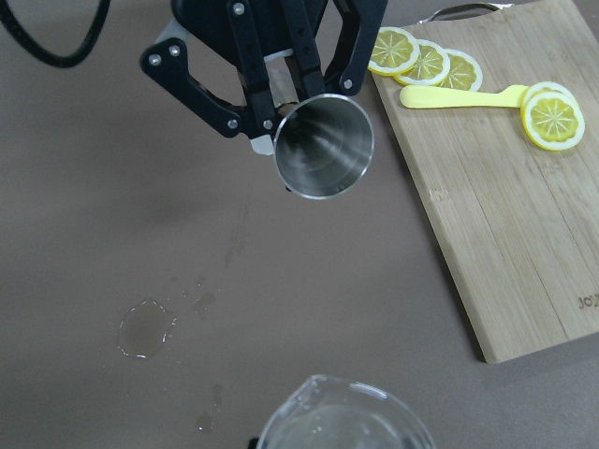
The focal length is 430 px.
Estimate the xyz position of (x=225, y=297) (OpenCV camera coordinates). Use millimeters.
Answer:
(-62, 62, 358)

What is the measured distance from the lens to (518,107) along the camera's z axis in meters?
0.406

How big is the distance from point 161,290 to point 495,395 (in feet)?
0.921

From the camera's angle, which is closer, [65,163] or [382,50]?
[65,163]

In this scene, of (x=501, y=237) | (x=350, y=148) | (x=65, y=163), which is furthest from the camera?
(x=65, y=163)

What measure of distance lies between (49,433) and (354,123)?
0.313m

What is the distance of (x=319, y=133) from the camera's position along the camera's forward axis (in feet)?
0.793

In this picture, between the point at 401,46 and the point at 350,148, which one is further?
the point at 401,46

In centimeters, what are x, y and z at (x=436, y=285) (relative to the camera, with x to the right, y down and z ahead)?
(11.6, 5.3, 36.9)

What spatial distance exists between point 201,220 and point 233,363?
12.4cm

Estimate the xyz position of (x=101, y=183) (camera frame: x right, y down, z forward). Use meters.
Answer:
(-0.178, -0.035, 0.387)

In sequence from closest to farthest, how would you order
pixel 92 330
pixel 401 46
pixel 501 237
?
pixel 92 330, pixel 501 237, pixel 401 46

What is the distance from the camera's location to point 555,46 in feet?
1.447

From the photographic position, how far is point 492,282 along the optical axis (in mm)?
354

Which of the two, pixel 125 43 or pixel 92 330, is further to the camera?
pixel 125 43

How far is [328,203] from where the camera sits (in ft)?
1.280

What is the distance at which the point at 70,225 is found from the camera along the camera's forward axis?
1.223 ft

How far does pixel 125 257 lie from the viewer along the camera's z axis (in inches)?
14.38

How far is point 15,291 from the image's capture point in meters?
0.352

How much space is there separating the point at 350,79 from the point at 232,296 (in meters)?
0.205

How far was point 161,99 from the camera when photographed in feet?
1.377

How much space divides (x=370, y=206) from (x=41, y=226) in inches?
11.28

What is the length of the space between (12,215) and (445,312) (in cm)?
38.0
